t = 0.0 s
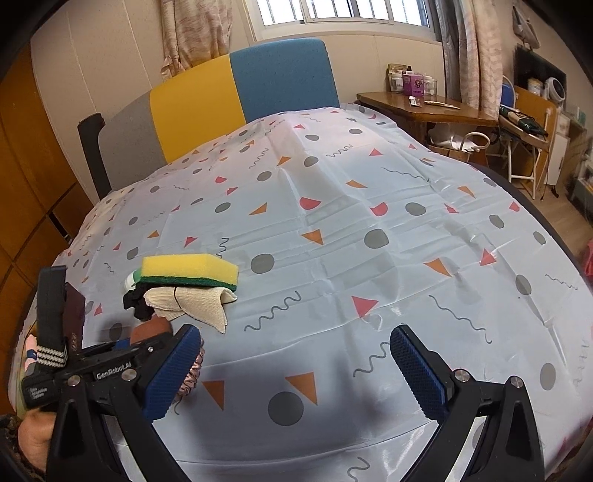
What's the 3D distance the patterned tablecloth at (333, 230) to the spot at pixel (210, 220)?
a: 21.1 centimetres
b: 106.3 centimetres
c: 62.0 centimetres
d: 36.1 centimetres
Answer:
a
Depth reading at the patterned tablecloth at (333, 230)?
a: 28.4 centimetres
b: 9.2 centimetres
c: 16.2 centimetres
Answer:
a
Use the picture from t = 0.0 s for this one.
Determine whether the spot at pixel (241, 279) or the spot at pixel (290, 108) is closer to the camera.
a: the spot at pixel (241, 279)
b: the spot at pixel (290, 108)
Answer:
a
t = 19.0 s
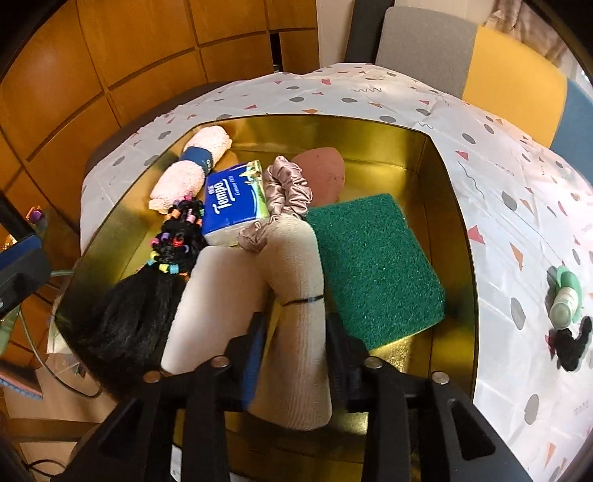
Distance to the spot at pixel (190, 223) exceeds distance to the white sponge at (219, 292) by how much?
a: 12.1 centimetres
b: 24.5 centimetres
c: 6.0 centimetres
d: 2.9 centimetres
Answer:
d
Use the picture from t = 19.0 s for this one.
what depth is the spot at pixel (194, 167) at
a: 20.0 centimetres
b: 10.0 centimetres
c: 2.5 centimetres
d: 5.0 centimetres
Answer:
a
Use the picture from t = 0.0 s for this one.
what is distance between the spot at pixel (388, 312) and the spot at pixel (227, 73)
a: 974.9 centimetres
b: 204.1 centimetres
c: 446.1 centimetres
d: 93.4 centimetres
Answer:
d
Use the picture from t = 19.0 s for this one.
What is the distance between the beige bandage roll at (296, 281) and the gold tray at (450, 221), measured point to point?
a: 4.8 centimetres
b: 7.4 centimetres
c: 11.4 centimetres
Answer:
c
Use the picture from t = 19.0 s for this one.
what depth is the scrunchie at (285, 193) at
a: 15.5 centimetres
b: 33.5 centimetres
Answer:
a
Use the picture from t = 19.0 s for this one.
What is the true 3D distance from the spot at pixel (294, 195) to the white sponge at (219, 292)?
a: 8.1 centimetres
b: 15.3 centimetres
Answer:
a
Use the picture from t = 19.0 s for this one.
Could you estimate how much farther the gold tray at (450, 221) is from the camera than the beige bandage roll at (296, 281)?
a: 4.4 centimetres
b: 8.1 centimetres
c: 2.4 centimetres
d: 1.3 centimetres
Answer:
c
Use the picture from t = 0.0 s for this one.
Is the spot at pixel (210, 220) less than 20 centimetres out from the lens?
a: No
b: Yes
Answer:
a
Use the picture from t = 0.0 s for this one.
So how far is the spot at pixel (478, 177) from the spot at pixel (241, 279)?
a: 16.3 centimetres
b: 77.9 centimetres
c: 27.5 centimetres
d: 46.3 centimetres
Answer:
d
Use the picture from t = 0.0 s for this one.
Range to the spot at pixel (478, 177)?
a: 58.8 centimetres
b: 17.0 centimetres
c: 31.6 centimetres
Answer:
c
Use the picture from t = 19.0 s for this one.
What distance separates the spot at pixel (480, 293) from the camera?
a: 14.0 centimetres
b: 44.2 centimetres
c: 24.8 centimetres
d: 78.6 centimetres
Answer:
a
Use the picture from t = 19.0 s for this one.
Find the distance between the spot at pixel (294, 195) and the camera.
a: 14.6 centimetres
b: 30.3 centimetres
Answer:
a
